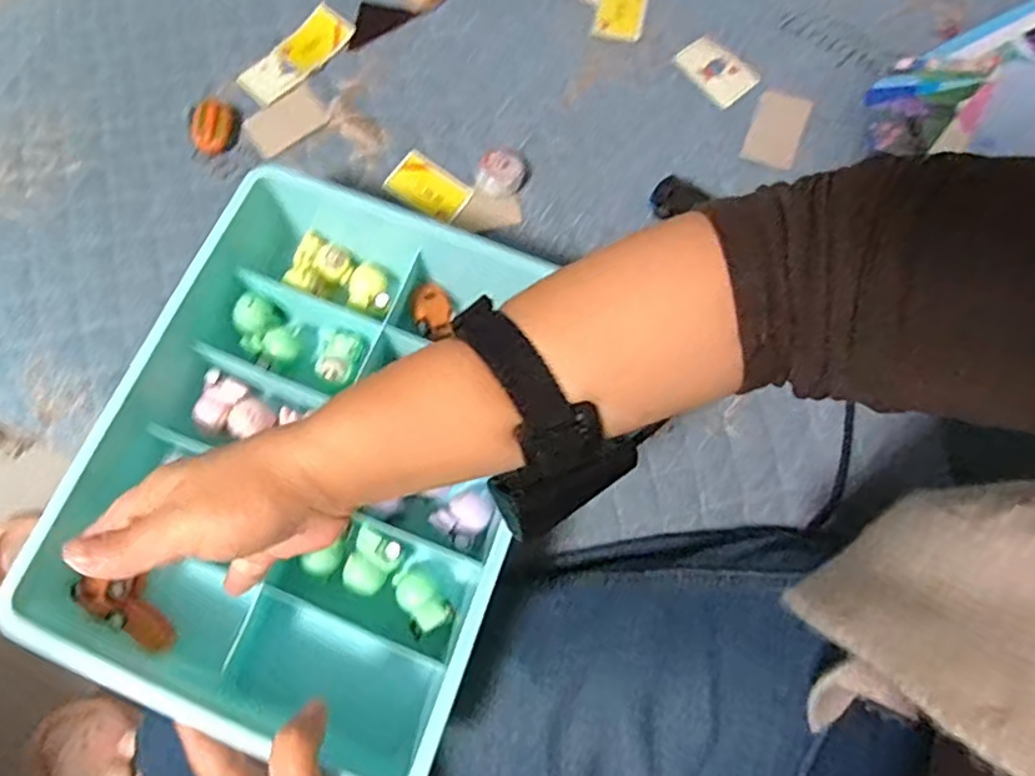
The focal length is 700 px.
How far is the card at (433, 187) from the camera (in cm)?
52.0
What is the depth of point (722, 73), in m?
0.542
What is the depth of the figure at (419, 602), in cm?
41.6
